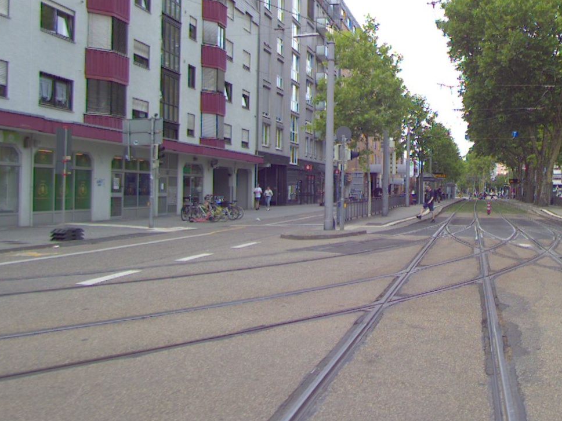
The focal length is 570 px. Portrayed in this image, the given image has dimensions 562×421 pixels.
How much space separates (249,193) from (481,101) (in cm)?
1994

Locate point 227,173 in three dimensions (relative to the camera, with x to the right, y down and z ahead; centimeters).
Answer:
(-359, -250, 4108)

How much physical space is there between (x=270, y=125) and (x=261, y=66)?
490 cm

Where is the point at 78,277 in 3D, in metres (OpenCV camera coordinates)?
(-3.03, 0.97, 9.44)

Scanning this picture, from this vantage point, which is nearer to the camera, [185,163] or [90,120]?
[90,120]

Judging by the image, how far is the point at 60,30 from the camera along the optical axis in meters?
24.7

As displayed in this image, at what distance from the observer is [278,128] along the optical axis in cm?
5080

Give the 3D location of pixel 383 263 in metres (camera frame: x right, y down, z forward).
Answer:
(1.97, 0.98, 10.82)

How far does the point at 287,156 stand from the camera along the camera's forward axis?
177ft

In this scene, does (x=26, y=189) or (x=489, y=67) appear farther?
(x=489, y=67)

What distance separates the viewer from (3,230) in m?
18.5

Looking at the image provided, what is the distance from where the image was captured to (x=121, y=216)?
26276 mm

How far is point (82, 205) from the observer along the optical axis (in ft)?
86.2

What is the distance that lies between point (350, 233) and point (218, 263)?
752 cm

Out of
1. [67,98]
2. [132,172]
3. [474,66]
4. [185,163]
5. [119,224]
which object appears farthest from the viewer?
[474,66]

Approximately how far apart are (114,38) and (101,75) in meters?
1.72

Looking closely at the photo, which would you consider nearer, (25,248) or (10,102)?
(25,248)

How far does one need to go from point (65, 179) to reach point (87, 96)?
17.1 feet

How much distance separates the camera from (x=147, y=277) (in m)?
9.28

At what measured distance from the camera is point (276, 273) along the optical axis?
9.59 meters

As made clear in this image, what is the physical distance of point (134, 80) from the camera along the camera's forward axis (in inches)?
1161

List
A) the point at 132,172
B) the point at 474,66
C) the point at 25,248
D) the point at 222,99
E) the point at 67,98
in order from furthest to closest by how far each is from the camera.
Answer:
the point at 474,66 → the point at 222,99 → the point at 132,172 → the point at 67,98 → the point at 25,248

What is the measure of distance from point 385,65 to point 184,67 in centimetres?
1241
